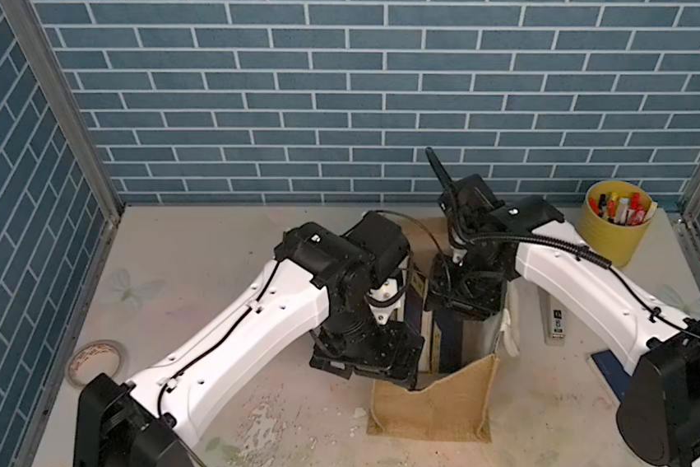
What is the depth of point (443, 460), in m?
0.905
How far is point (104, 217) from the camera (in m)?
1.256
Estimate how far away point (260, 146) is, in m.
1.161
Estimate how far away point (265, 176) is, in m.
1.223
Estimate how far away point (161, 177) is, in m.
1.221
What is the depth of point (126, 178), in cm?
122.3
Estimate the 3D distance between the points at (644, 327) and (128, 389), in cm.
44.4
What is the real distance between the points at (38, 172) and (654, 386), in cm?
97.1
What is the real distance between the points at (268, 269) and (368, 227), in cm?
14.4
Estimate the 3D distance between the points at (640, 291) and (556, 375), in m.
0.449
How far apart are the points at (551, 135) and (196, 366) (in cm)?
86.3
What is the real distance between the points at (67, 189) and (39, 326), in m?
0.258
